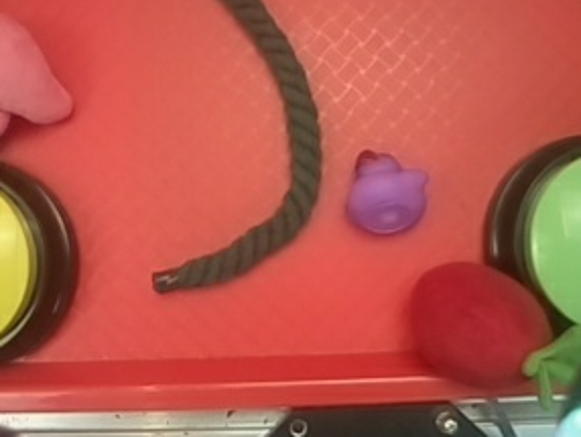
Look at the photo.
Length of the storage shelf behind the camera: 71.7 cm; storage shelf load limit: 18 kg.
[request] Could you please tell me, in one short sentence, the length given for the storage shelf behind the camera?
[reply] The storage shelf's length is given as 71.7 cm.
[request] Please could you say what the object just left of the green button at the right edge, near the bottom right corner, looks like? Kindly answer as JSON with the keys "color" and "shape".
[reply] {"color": "red", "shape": "rounded"}
[request] From this vantage point, how far off is the red tray at pixel x=466, y=57? Use millimeters.
[reply] 293mm
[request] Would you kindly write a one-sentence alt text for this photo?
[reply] A dark rope, a purple rubber duck and other colourful items rest on a red surface.
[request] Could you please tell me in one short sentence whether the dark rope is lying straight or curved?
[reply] The dark rope is lying in a curve.
